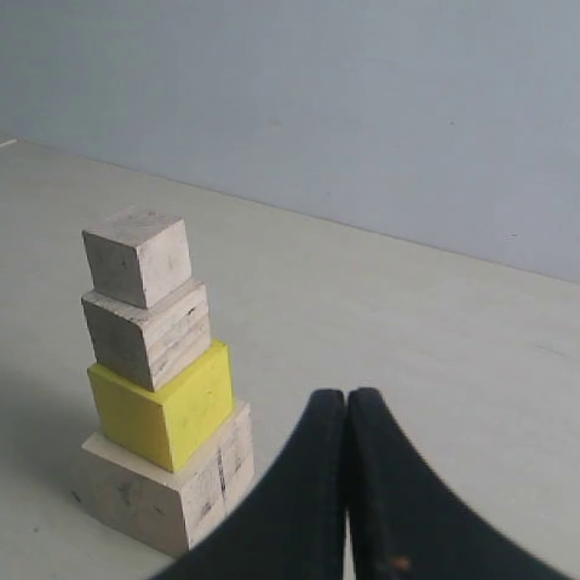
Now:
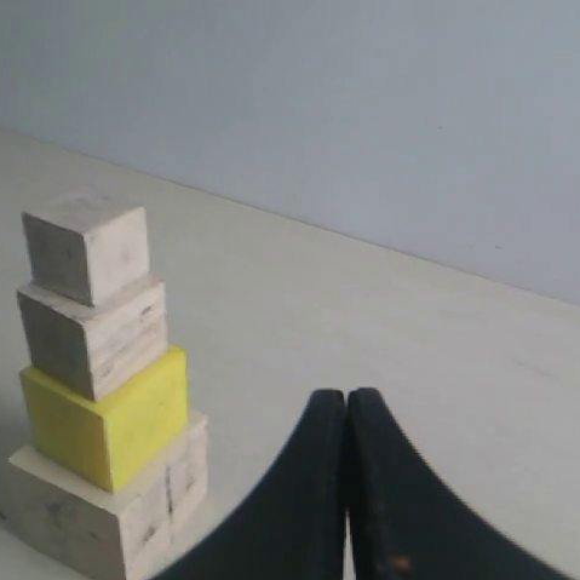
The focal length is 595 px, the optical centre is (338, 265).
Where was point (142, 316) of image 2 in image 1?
[188, 316]
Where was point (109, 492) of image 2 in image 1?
[170, 471]
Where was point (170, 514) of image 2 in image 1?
[223, 491]
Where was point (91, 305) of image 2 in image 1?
[145, 308]
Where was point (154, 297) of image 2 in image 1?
[198, 298]
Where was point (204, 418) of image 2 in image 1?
[247, 406]
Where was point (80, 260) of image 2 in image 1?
[134, 270]
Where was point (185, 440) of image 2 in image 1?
[233, 424]
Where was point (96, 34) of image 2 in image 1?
[128, 56]
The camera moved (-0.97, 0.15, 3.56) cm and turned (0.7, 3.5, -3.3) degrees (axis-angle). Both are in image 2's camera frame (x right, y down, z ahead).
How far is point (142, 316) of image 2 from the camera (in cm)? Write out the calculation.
Match in image 1: (188, 316)
Lens distortion: small
With the camera's turn undone = (188, 316) rotated by (-0.7, -3.5, 3.3) degrees = (146, 314)
Parallax in x = 146 - 142 = 4 px, too small to triangulate
Estimated depth ≈ 30.3 cm
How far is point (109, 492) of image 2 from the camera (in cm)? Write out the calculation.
Match in image 1: (170, 471)
Lens distortion: small
With the camera's turn undone = (170, 471) rotated by (-0.7, -3.5, 3.3) degrees = (117, 472)
Parallax in y = 472 - 492 = -20 px
Pixels from centre = 472 - 265 = 207 px
Depth = (focal length × move down - pixels from centre × move ahead) / parallax = (595 × 0.15 - 207 × 3.56) / (-20) = (89.25 - 736.92) / (-20) = -647.67 / (-20) = 32.4 cm
